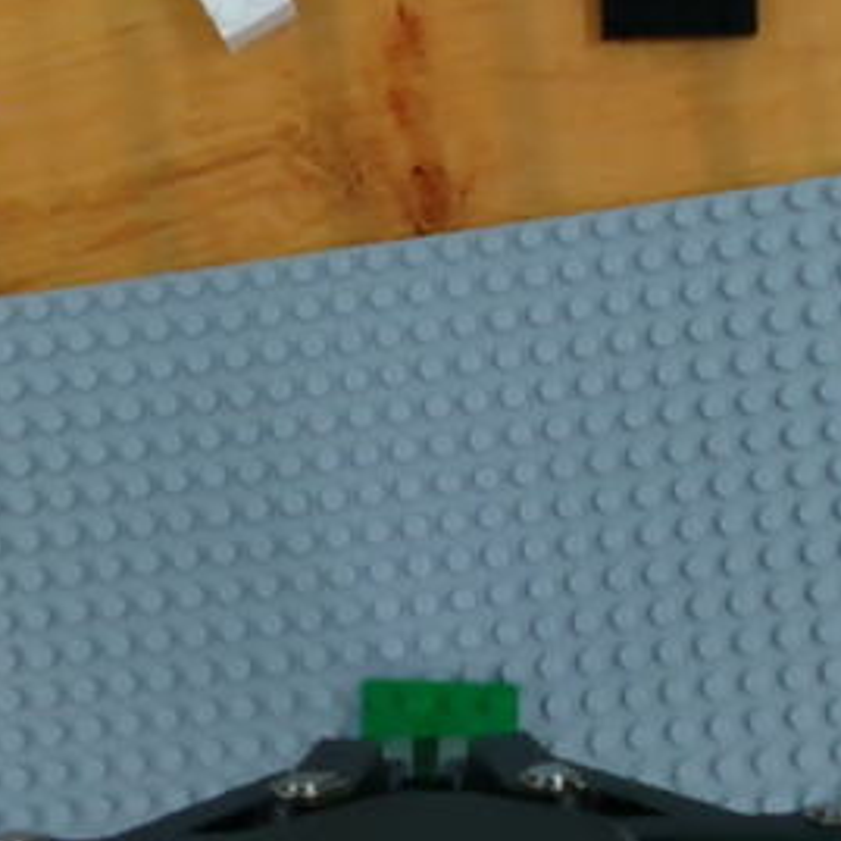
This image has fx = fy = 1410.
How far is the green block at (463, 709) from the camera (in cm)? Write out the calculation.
Real span ≈ 3.0 cm
Edge pixels: (364, 709), (517, 709)
Apparent span = 517 − 364 = 153 px
Depth = focal length × real span / apparent span = 1410 × 3.0 / 153 = 27.6 cm
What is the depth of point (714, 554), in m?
0.28
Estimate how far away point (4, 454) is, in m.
0.29
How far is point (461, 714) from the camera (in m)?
0.28
